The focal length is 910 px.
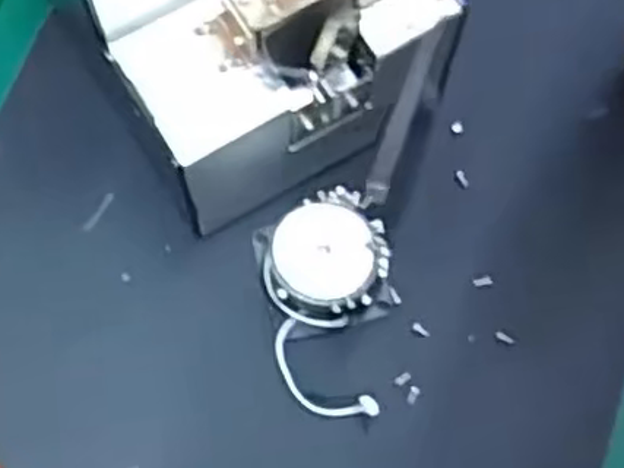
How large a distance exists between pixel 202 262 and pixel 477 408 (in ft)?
0.434

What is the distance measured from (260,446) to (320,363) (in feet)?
0.140

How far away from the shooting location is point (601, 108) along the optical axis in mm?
428

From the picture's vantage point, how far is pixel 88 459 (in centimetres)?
36.8

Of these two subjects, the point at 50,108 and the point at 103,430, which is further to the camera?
the point at 50,108

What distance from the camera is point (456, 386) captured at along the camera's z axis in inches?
14.94

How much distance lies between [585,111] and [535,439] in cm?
15.4

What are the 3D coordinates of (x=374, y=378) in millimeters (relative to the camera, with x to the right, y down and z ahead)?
(26, 60, 379)

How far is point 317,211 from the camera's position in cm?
38.0

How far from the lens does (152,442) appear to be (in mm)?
370

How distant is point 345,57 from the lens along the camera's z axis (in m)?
0.343

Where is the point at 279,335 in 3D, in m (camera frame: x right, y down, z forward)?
(-0.014, 0.043, 0.382)

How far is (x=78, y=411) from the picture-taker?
37.4cm

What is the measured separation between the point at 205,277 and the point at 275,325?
38 mm

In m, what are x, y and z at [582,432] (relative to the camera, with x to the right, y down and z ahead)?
(0.111, 0.082, 0.374)

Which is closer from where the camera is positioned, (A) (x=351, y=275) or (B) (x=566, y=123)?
(A) (x=351, y=275)

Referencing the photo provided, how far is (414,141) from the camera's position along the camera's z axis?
1.364ft

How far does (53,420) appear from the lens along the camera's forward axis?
37.2 cm

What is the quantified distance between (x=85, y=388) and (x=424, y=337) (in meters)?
0.145

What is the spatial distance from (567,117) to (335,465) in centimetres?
19.1
